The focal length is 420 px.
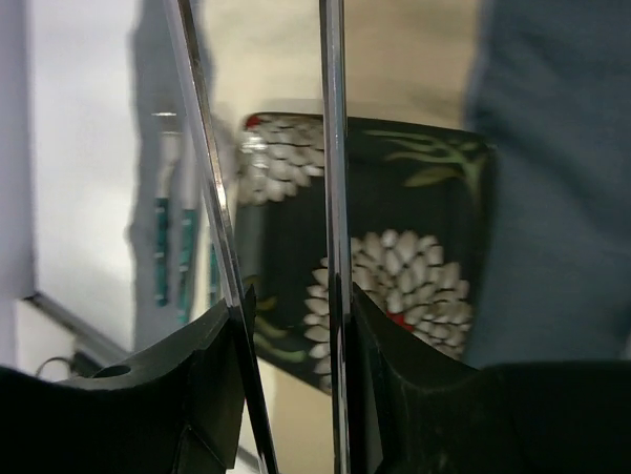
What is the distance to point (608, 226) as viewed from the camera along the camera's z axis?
21.0 cm

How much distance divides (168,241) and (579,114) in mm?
353

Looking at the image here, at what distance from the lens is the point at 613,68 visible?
0.652 ft

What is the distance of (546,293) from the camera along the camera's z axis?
22.9cm

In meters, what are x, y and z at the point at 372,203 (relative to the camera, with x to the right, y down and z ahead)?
(0.038, -0.022, 0.278)

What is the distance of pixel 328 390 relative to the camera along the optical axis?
11.80 inches

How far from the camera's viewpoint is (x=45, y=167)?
554 mm

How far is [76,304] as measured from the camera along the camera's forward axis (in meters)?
0.550

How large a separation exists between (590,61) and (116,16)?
1.412 feet

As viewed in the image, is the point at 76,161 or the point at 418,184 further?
the point at 76,161

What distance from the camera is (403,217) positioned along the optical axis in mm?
266

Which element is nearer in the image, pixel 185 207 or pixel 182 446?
pixel 182 446

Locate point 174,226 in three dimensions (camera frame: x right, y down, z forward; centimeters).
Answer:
(-13.8, -1.0, 40.5)

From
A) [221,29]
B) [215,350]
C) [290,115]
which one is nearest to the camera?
[215,350]

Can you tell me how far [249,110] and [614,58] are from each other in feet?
0.794

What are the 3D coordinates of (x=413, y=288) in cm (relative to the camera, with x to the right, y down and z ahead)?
(6.3, 3.3, 26.9)

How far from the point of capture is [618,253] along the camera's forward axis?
0.209m

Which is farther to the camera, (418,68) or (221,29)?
(221,29)

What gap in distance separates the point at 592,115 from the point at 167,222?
35.3 cm

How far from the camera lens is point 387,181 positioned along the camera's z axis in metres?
0.268

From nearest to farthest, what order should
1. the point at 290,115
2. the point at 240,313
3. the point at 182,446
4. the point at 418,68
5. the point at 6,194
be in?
1. the point at 182,446
2. the point at 240,313
3. the point at 418,68
4. the point at 290,115
5. the point at 6,194

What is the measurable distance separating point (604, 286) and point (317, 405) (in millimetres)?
218

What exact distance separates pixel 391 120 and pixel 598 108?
0.367 feet
